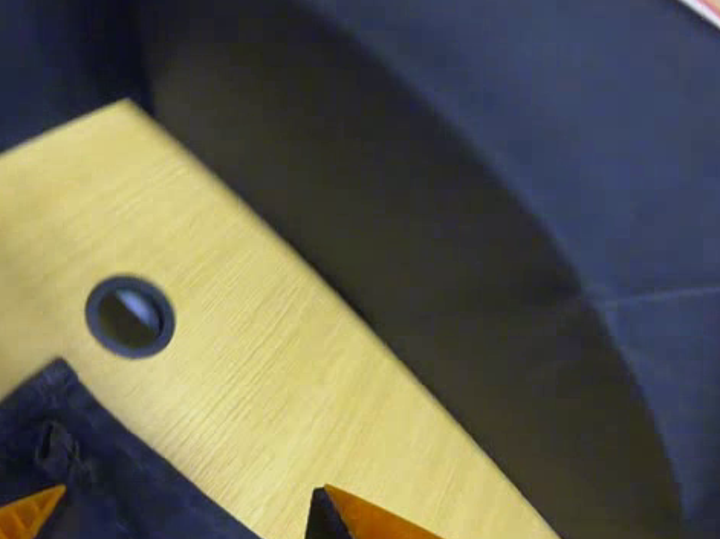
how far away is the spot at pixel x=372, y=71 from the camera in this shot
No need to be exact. Maybe 33 centimetres.
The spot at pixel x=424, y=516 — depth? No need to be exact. About 41 centimetres.
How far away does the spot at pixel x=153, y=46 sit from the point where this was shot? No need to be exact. I'd say 37 centimetres.
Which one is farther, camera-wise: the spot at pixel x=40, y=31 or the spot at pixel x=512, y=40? The spot at pixel x=40, y=31, it's more distant.
